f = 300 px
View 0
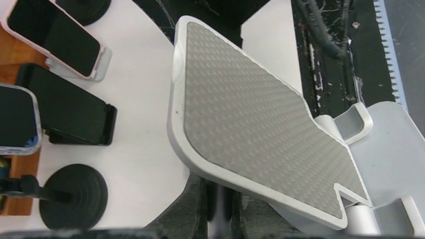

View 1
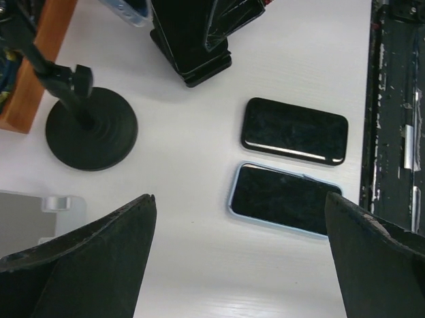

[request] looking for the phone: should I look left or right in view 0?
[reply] Left.
